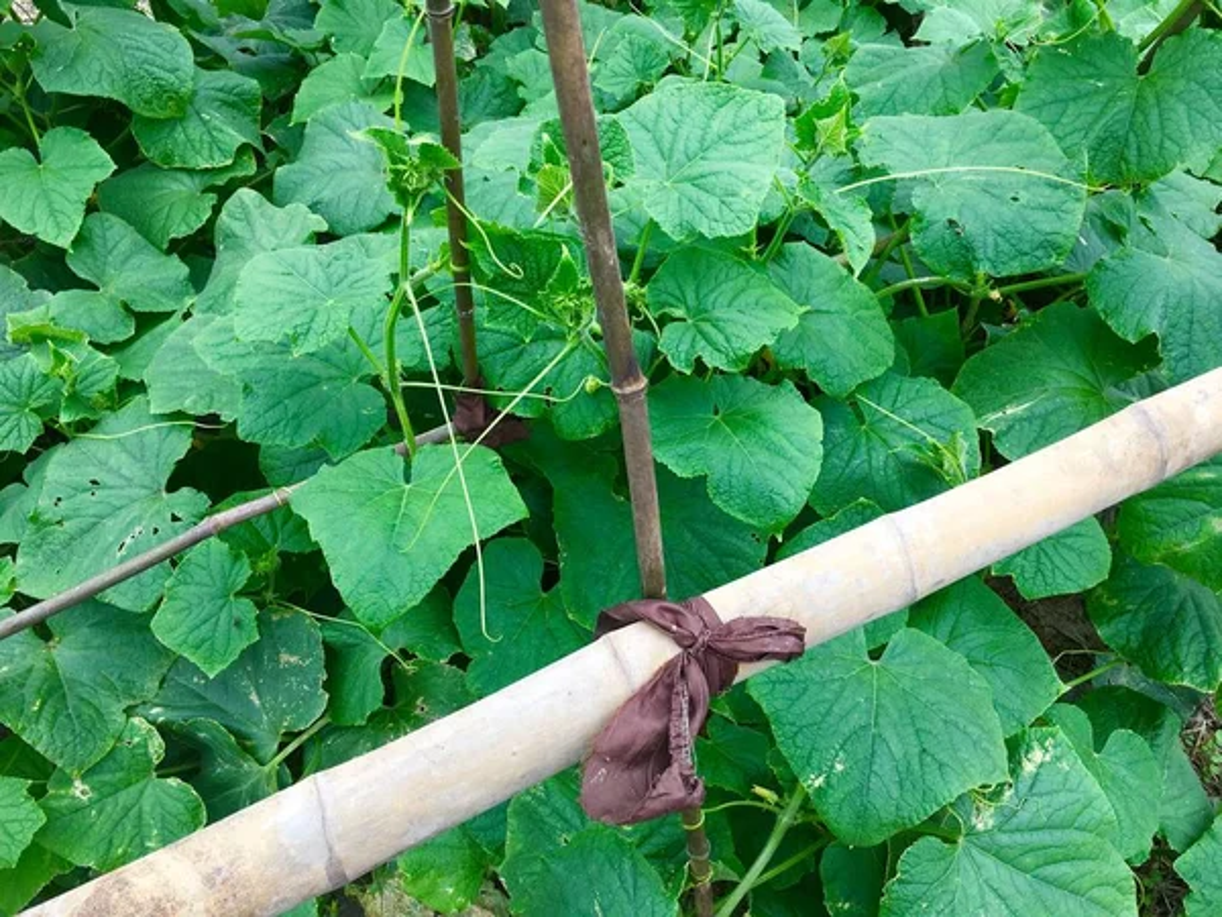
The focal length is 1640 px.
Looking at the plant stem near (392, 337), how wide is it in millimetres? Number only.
8
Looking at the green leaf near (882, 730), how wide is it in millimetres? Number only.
190
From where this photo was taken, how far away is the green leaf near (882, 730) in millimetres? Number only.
1202
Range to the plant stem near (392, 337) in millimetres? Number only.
1196
